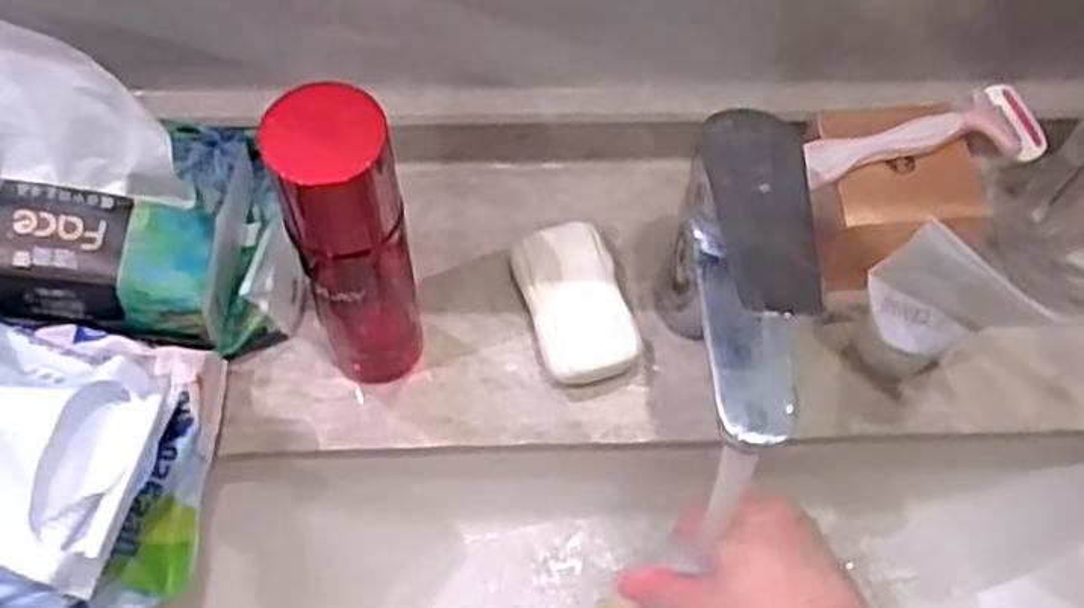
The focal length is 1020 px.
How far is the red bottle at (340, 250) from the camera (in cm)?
43.0
